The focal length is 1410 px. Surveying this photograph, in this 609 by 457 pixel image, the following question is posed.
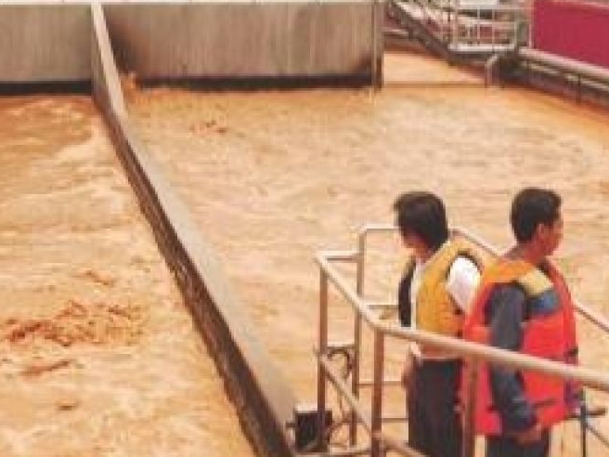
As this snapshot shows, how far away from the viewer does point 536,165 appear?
17316 mm

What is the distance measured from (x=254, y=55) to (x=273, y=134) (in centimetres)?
393

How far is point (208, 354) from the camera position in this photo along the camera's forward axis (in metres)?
9.89

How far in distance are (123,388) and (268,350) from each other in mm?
1261

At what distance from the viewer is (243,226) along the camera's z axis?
558 inches

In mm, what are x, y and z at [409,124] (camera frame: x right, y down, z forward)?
(1514, -1499, 20274)

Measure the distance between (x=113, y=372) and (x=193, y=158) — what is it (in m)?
8.19

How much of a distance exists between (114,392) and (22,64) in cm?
1396

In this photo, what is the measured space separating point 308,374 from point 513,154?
29.5ft

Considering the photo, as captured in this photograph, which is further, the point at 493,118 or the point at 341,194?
the point at 493,118

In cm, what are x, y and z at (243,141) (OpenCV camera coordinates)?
(-81, -115, 1879)

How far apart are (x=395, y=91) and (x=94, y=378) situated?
1481 cm

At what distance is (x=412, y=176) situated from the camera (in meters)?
16.6

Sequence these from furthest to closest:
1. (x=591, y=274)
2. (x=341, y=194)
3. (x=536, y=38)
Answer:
(x=536, y=38)
(x=341, y=194)
(x=591, y=274)

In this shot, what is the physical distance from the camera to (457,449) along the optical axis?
16.4 feet

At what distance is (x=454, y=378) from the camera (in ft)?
16.2

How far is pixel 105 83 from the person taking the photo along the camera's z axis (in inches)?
776

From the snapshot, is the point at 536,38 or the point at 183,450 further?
the point at 536,38

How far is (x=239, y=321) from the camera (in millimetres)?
8933

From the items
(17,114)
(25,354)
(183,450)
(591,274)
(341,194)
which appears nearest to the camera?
(183,450)

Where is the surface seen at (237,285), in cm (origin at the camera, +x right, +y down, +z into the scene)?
(-57, 48, 1190)

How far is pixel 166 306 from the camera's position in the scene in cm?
1110

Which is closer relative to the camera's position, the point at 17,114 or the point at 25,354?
the point at 25,354
